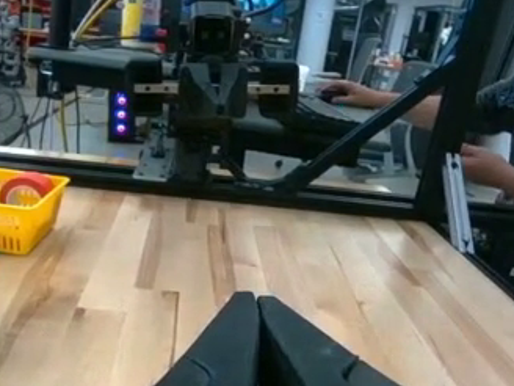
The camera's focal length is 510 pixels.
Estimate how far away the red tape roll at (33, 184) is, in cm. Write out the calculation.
Physical span ≈ 5.9 cm
Edge pixels: (2, 189), (52, 189)
Span in pixels = 52 − 2 = 50 px
Distance = focal length × physical span / span in pixels = 510 × 5.9 / 50 = 60.2 cm
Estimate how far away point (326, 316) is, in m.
0.532
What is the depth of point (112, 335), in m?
0.455
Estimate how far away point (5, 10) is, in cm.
371.6
